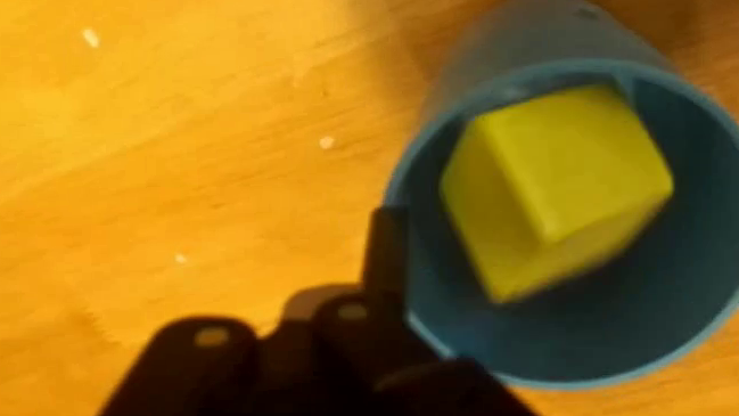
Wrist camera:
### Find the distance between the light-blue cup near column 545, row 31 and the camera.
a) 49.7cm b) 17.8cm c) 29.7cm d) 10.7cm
b) 17.8cm

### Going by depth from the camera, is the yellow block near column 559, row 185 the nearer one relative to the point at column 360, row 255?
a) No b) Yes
b) Yes

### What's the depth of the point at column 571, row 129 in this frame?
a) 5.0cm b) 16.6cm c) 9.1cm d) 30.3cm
b) 16.6cm

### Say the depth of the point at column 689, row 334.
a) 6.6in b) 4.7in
a) 6.6in

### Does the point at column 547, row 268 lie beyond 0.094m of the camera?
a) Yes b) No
a) Yes

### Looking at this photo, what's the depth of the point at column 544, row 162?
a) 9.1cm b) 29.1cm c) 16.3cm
c) 16.3cm

